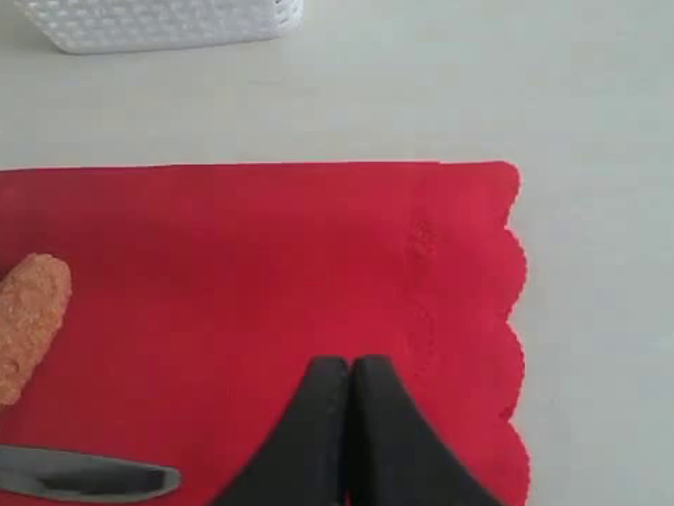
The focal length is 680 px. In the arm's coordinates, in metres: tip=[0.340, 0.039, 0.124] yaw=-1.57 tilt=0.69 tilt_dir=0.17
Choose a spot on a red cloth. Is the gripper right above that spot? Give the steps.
Red cloth: at (219, 276)
Going straight down, the gripper lands at: (390, 425)
Error right in the image ≈ -0.069 m
Error up in the image ≈ 0.057 m
Image right, in the arm's axes = (cos(yaw), sin(yaw)) = (cos(-1.57), sin(-1.57)) = (0.001, -1.000)
Image up, in the arm's axes = (-sin(yaw), cos(yaw)) = (1.000, 0.001)
Move = error right × image right + error up × image up = -0.069 × (0.001, -1.000) + 0.057 × (1.000, 0.001) = (0.057, 0.069) m
New position = tip + move = (0.340, 0.039) + (0.057, 0.069) = (0.397, 0.108) m
Length of the move = √(0.057² + 0.069²) = 0.089 m
Lined up (within 0.02 m)? 0.089 ≥ 0.02, so no
